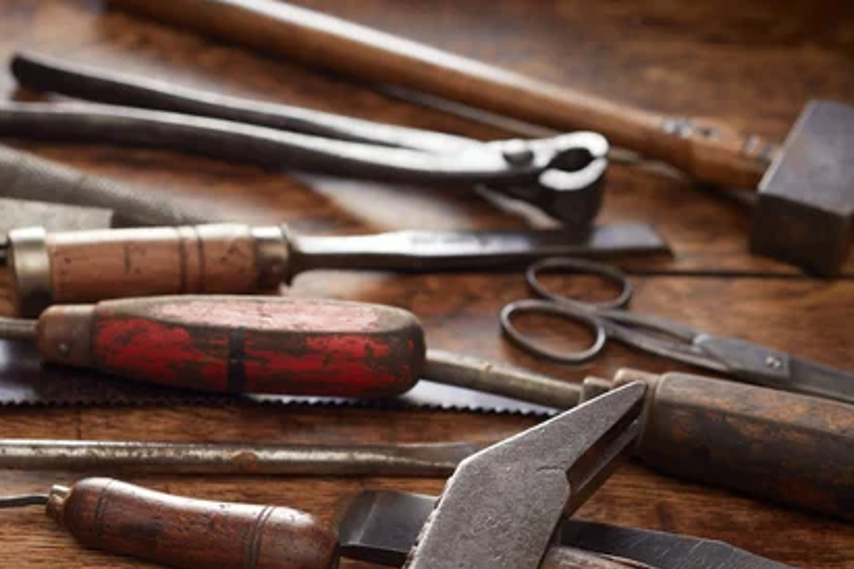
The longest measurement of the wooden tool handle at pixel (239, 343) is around 119 millimeters.
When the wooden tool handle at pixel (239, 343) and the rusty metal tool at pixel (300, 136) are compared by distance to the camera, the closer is the wooden tool handle.
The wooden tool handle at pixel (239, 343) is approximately 28 millimeters in width.
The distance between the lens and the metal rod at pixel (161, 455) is 712 millimeters.
